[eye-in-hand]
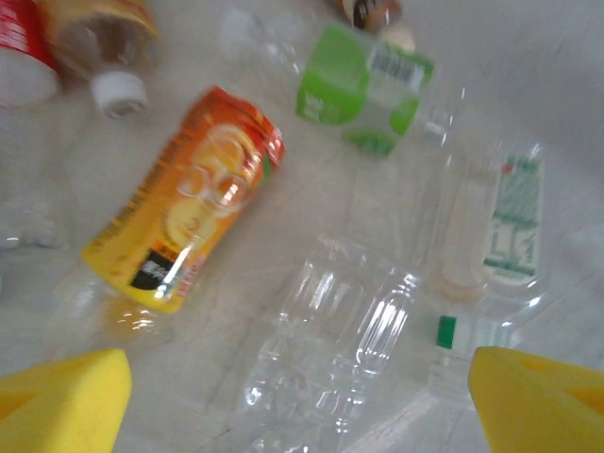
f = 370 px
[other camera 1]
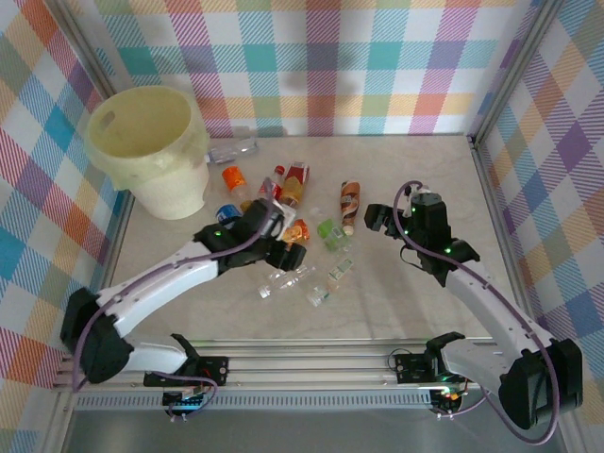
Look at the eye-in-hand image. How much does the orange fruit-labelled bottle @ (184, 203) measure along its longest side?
7.3 inches
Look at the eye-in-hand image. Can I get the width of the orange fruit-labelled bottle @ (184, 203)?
2.1 inches
